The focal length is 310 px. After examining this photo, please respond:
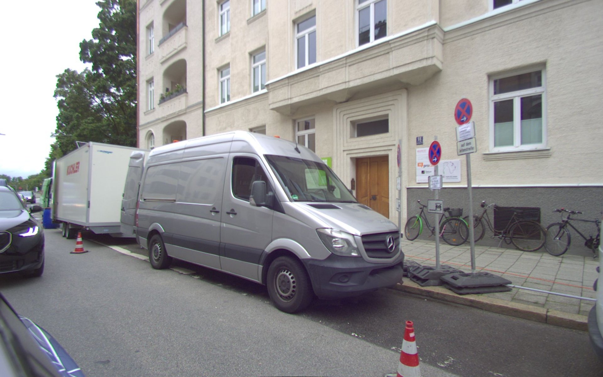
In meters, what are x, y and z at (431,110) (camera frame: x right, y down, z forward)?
(3.89, -2.18, 9.07)

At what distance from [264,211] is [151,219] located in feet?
11.3

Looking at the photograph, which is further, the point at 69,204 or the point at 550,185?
the point at 69,204

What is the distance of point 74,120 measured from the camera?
31759mm

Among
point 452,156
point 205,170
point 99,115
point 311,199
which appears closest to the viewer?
point 311,199

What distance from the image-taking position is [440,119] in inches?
350

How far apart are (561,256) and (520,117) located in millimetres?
3330

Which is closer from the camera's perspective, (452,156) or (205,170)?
(205,170)

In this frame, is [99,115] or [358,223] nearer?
[358,223]

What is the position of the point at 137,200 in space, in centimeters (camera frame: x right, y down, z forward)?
(-371, 31, 731)

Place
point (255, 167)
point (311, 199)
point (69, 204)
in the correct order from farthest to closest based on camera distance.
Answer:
point (69, 204) → point (255, 167) → point (311, 199)

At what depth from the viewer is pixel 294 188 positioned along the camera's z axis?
4164 mm

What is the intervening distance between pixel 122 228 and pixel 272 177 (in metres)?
5.24

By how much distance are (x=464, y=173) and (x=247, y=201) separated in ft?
21.6

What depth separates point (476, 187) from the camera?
8137mm

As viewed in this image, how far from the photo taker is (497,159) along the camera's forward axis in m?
7.92

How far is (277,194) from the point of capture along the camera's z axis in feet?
13.5

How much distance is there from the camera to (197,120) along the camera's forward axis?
1824 centimetres

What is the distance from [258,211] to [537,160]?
698 cm

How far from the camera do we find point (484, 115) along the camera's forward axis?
26.7 feet

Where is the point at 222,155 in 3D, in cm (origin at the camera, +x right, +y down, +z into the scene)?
(-121, -51, 513)

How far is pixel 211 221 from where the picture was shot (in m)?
5.03

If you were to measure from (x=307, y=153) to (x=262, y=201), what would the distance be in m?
1.54
